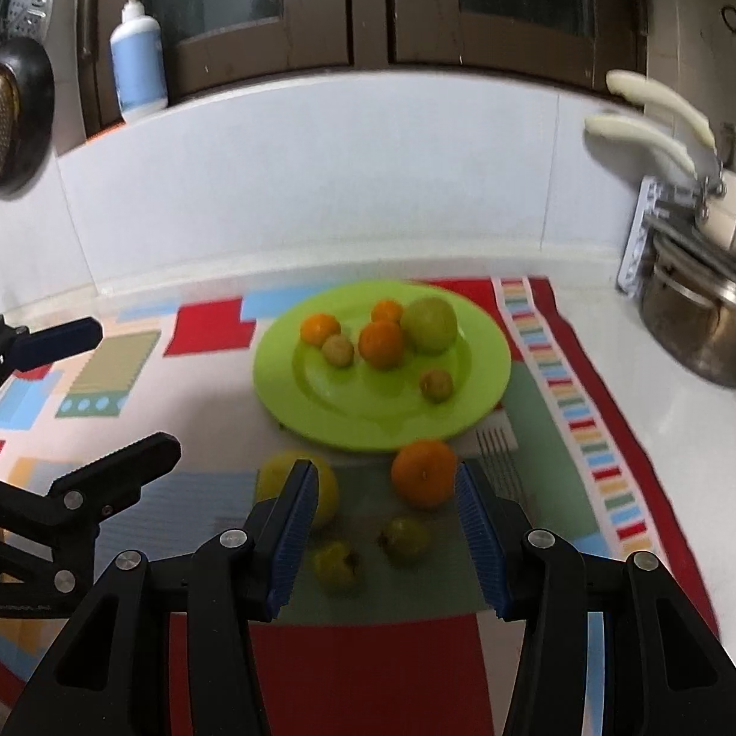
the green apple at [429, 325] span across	47 mm
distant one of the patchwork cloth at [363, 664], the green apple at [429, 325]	the green apple
